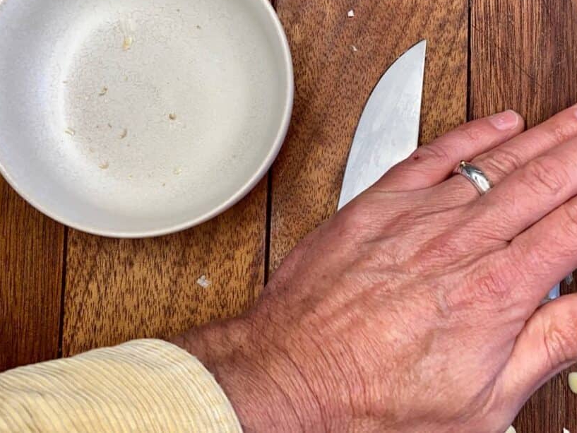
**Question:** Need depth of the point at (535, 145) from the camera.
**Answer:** 41.5 cm.

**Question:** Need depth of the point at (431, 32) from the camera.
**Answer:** 44.8 cm.

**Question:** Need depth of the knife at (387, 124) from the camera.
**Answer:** 43.9 cm.

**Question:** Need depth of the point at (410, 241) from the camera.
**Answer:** 39.5 cm.

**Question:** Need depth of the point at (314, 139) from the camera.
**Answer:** 45.0 cm.

